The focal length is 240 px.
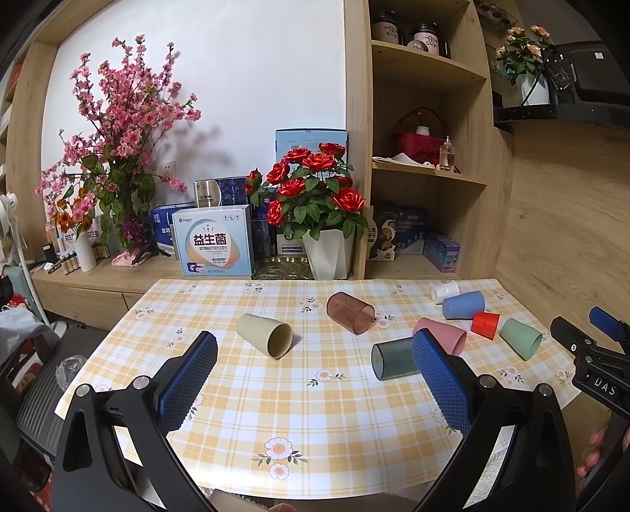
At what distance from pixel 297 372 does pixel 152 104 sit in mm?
1008

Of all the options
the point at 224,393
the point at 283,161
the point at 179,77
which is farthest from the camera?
the point at 179,77

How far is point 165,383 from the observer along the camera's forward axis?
0.222ft

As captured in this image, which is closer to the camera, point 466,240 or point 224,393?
point 224,393

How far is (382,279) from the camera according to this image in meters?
0.742

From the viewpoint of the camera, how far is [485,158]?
59.5 centimetres

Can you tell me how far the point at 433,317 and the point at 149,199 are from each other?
1248 mm

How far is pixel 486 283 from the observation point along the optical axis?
2.341 feet

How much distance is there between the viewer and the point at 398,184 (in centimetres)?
95.5

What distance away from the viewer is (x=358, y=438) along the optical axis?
281mm

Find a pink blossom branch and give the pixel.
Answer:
(118, 130)

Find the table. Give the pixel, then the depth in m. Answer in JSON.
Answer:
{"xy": [315, 414], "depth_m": 0.327}

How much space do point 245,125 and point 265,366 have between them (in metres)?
0.914

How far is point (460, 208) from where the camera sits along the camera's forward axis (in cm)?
78.5

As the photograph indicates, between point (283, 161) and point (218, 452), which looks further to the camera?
point (283, 161)

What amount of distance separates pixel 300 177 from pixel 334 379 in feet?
1.510

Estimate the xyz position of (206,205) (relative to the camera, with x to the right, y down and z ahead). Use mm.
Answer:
(-401, -209, 832)

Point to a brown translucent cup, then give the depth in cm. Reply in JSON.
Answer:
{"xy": [349, 313], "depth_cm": 49.1}

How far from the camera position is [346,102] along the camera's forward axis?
2.743 ft

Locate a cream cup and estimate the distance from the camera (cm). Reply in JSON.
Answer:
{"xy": [265, 334], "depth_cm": 41.6}

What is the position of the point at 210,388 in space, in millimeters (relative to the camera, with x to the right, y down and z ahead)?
(-181, 224, 357)
